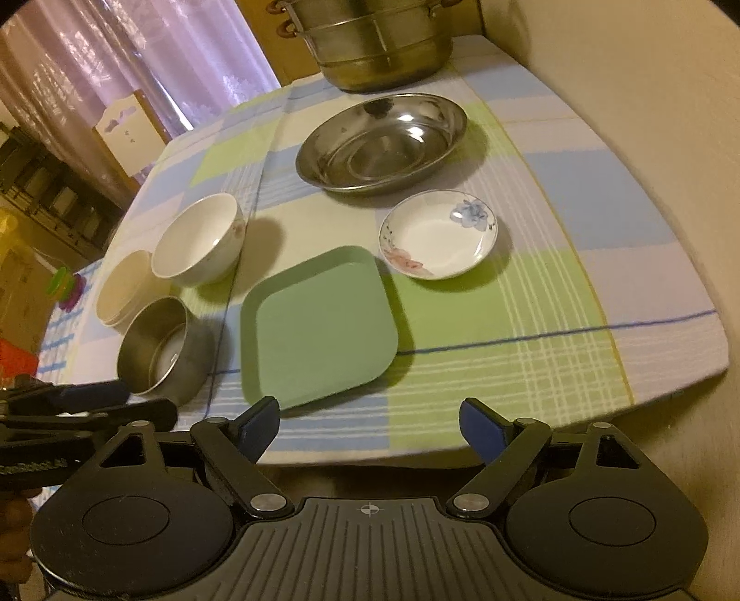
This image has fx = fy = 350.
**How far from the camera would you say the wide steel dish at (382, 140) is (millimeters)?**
~414 mm

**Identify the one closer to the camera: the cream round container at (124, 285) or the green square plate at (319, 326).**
The green square plate

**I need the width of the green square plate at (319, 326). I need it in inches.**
~5.6 in

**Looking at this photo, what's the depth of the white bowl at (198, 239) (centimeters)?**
~39.0 cm

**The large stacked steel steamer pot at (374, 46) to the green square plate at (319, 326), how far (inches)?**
~18.2 in

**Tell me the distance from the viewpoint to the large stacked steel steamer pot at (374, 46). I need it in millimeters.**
~427 mm

